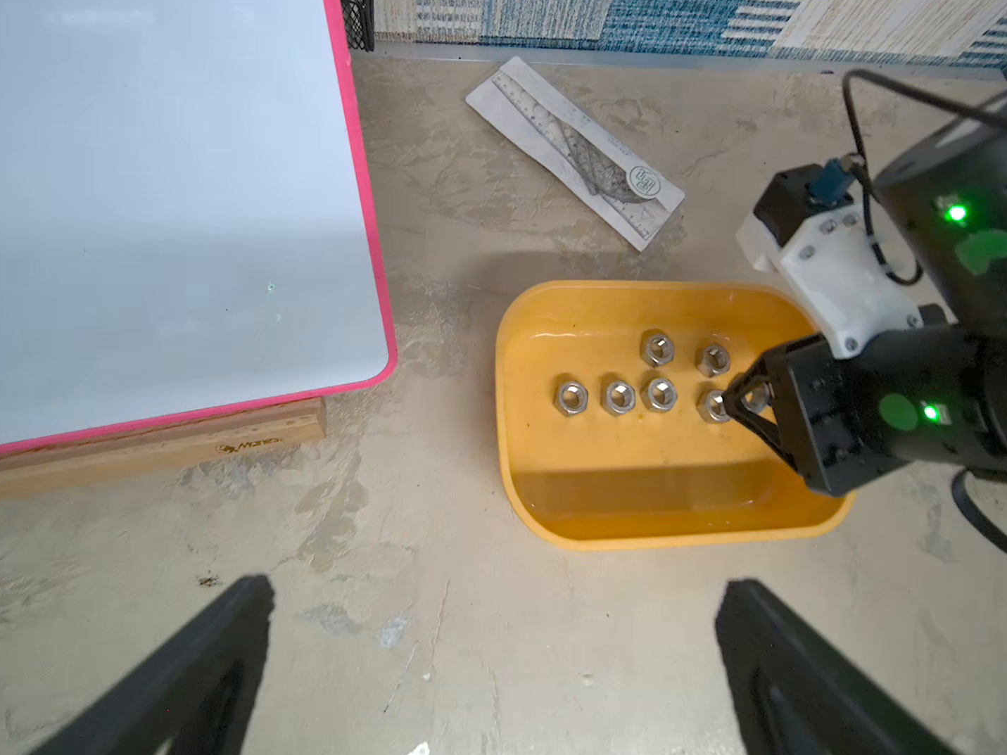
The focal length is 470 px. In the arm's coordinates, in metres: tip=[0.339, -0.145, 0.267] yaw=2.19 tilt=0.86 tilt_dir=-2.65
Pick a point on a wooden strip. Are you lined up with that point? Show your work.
Wooden strip: at (24, 473)
Spot straight below the gripper: (452, 557)
Offset right in the image ≈ -0.234 m
Offset up in the image ≈ 0.042 m
Image right, in the arm's axes = (cos(yaw), sin(yaw)) = (cos(2.19), sin(2.19)) = (-0.580, 0.814)
Image up, in the arm's axes = (-sin(yaw), cos(yaw)) = (-0.814, -0.580)
Move = offset right × image right + offset up × image up = -0.234 × (-0.580, 0.814) + 0.042 × (-0.814, -0.580) = (0.102, -0.215) m
Target = tip + move = (0.339, -0.145) + (0.102, -0.215) = (0.441, -0.360) m
Distance to move = √(0.102² + (-0.215)²) = 0.238 m
Lined up (within 0.02 m)? 0.238 ≥ 0.02, so no
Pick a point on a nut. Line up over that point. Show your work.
Nut: at (658, 394)
Spot straight below the gripper: (452, 557)
Offset right in the image ≈ 0.158 m
Offset up in the image ≈ 0.111 m
Image right, in the arm's axes = (cos(yaw), sin(yaw)) = (cos(2.19), sin(2.19)) = (-0.580, 0.814)
Image up, in the arm's axes = (-sin(yaw), cos(yaw)) = (-0.814, -0.580)
Move = offset right × image right + offset up × image up = 0.158 × (-0.580, 0.814) + 0.111 × (-0.814, -0.580) = (-0.182, 0.064) m
Target = tip + move = (0.339, -0.145) + (-0.182, 0.064) = (0.157, -0.081) m
Distance to move = √((-0.182)² + 0.064²) = 0.193 m
Lined up before moving (within 0.02 m)? 0.193 ≥ 0.02, so no
